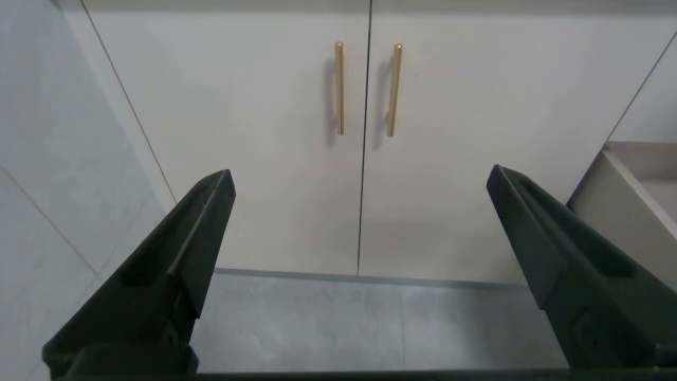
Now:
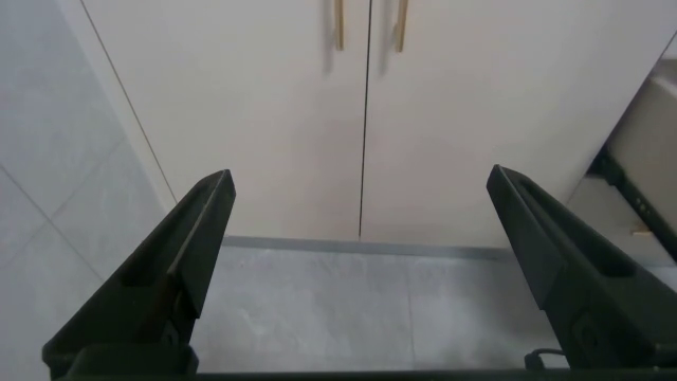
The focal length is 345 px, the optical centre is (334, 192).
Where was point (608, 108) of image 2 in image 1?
[570, 174]
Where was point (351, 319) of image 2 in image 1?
[350, 344]
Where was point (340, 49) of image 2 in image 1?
[340, 133]
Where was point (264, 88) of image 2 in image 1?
[275, 157]
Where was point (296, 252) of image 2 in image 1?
[300, 280]
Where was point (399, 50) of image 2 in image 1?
[390, 134]
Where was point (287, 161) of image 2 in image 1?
[293, 211]
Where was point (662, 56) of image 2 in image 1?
[613, 133]
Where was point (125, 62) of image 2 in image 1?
[156, 137]
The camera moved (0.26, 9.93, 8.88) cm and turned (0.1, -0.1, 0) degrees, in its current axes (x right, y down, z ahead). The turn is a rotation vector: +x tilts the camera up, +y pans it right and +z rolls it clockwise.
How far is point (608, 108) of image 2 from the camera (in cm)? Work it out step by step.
Same point in image 1: (570, 174)
Lens distortion: small
Corrected for the turn = (570, 174) rotated by (-0.1, 0.1, 0) degrees = (571, 175)
Parallax in y = 175 - 108 = 67 px
Pixels from centre = 175 - 192 = -17 px
Depth = (focal length * move down - pixels from centre * move ahead) / parallax = (345 * 9.93 - (-17) * 8.88) / 67 = (3425.85 - (-150.96)) / 67 = 3576.81 / 67 = 53.4 cm
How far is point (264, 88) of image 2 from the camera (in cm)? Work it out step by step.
Same point in image 1: (275, 157)
Lens distortion: small
Corrected for the turn = (275, 157) rotated by (-0.1, 0.1, 0) degrees = (276, 158)
Parallax in y = 158 - 88 = 70 px
Pixels from centre = 158 - 192 = -34 px
Depth = (focal length * move down - pixels from centre * move ahead) / parallax = (345 * 9.93 - (-34) * 8.88) / 70 = (3425.85 - (-301.92)) / 70 = 3727.77 / 70 = 53.3 cm
